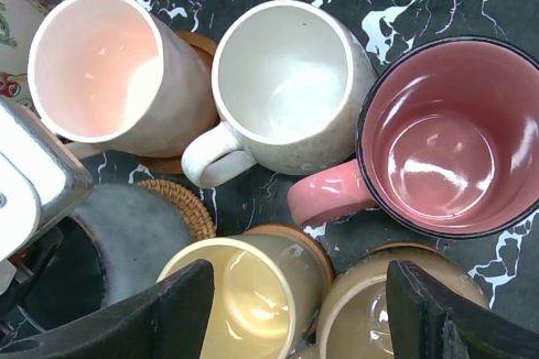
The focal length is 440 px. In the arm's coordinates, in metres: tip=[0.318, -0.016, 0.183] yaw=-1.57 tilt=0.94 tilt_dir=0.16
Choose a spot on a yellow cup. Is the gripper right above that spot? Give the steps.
Yellow cup: pixel (240, 314)
Where the gripper would land: (354, 250)
Gap right in the picture ≈ -0.082 m
Gap up in the picture ≈ -0.046 m
Picture right, in the arm's axes = (cos(yaw), sin(yaw)) = (cos(-1.57), sin(-1.57)) = (0.001, -1.000)
Picture up, in the arm's axes = (-sin(yaw), cos(yaw)) = (1.000, 0.001)
Move = gap right * picture right + gap up * picture up = -0.082 * (0.001, -1.000) + (-0.046) * (1.000, 0.001) = (-0.046, 0.082) m
New position = tip + move = (0.318, -0.016) + (-0.046, 0.082) = (0.272, 0.066) m
Length of the move = sqrt((-0.046)^2 + 0.082^2) = 0.094 m
Lined up (within 0.02 m)? 0.094 >= 0.02, so no
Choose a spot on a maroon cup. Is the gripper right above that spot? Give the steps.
Maroon cup: pixel (465, 133)
Where the gripper would land: (354, 250)
Gap right in the picture ≈ 0.076 m
Gap up in the picture ≈ 0.079 m
Picture right, in the arm's axes = (cos(yaw), sin(yaw)) = (cos(-1.57), sin(-1.57)) = (0.001, -1.000)
Picture up, in the arm's axes = (-sin(yaw), cos(yaw)) = (1.000, 0.001)
Move = gap right * picture right + gap up * picture up = 0.076 * (0.001, -1.000) + 0.079 * (1.000, 0.001) = (0.079, -0.076) m
New position = tip + move = (0.318, -0.016) + (0.079, -0.076) = (0.397, -0.092) m
Length of the move = sqrt(0.079^2 + (-0.076)^2) = 0.110 m
Lined up (within 0.02 m)? 0.110 >= 0.02, so no
